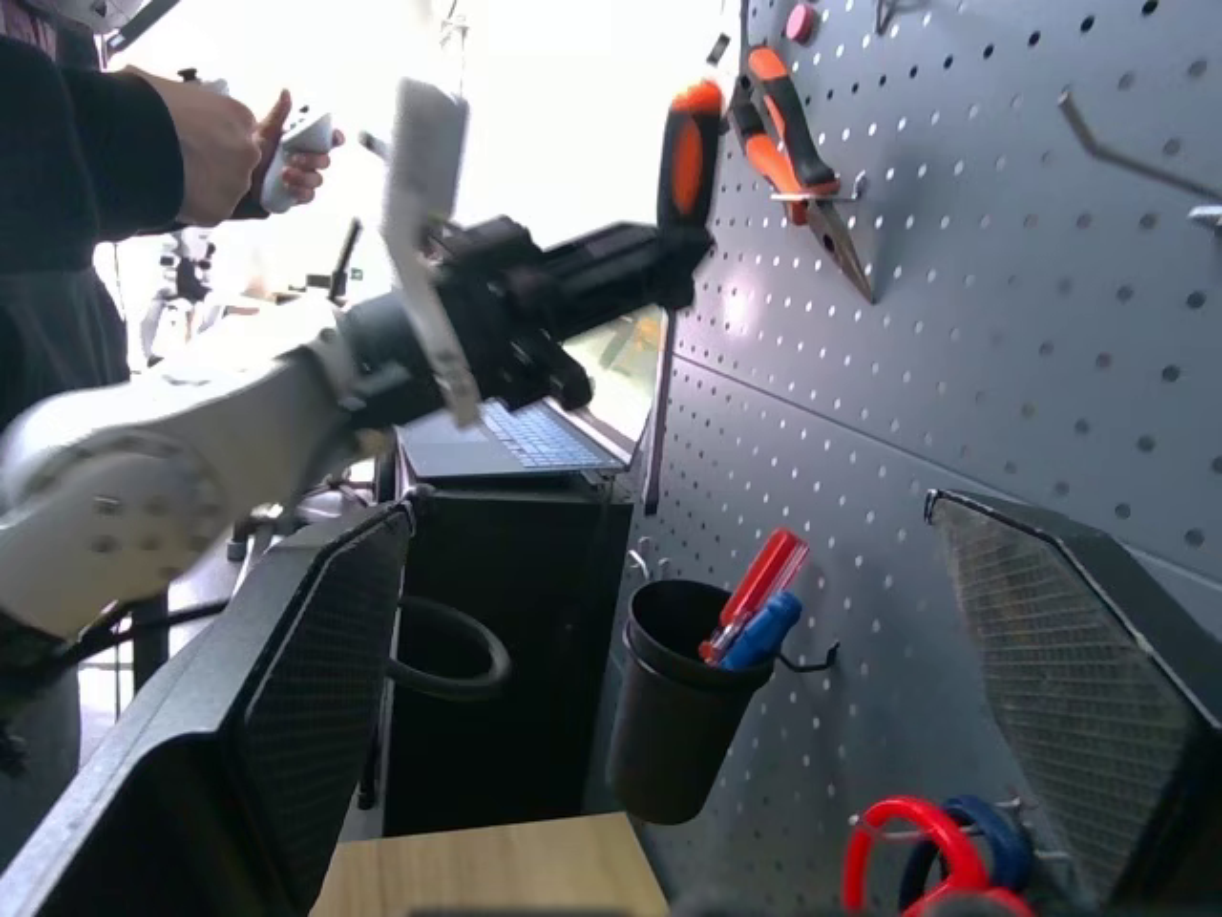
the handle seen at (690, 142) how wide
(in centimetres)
2
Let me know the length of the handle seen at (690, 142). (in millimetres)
47
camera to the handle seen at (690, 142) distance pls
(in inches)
10
